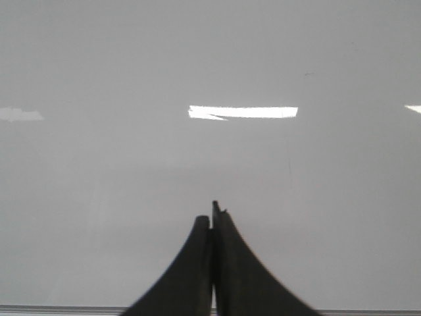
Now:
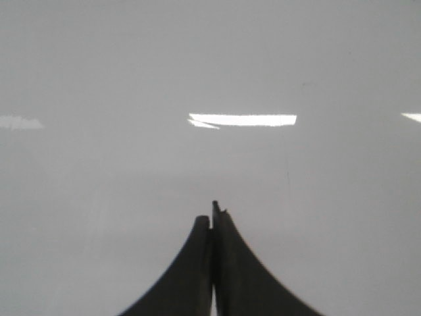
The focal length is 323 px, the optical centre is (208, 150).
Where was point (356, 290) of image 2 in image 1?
[356, 283]
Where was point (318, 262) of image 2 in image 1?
[318, 255]
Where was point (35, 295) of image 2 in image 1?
[36, 287]
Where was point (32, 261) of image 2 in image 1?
[33, 253]
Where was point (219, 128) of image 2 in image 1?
[220, 121]
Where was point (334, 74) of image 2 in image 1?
[337, 66]
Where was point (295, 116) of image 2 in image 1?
[296, 109]
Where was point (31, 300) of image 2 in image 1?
[32, 292]
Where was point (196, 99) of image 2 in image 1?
[197, 91]
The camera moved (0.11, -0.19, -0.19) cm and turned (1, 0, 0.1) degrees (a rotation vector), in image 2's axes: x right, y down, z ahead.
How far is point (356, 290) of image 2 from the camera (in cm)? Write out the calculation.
Match in image 1: (356, 283)
Lens distortion: small
With the camera's turn undone = (356, 283) rotated by (-1, 0, -0.1) degrees = (357, 289)
Parallax in x = 357 − 356 = 1 px, too small to triangulate
Depth by eye ≈ 31.5 cm
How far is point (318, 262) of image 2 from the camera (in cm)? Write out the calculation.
Match in image 1: (318, 255)
Lens distortion: small
With the camera's turn undone = (318, 255) rotated by (-1, 0, -0.1) degrees = (319, 261)
Parallax in x = 319 − 318 = 1 px, too small to triangulate
Depth by eye ≈ 31.9 cm
